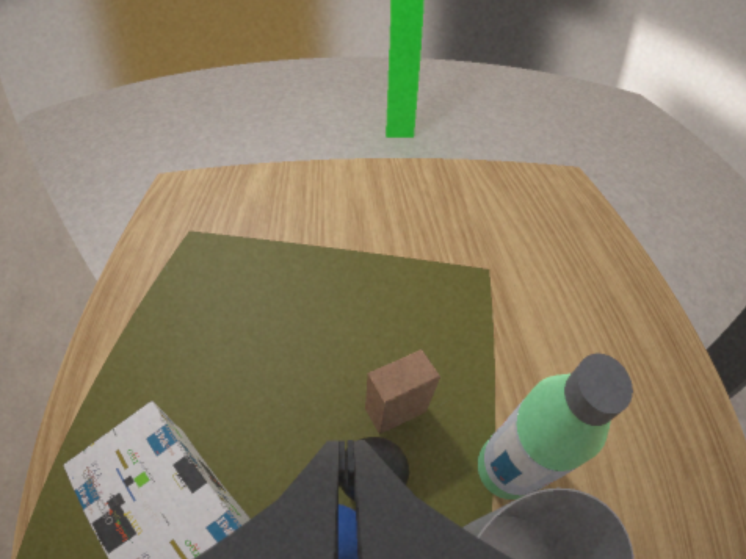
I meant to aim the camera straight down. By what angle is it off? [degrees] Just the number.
43
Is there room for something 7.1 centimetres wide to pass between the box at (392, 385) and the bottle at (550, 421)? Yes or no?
No
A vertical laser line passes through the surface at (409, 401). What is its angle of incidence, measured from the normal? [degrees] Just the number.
90
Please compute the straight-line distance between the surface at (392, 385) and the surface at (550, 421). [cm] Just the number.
9.1
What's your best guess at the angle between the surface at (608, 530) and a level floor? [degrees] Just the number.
90
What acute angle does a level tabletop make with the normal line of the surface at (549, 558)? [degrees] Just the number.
89
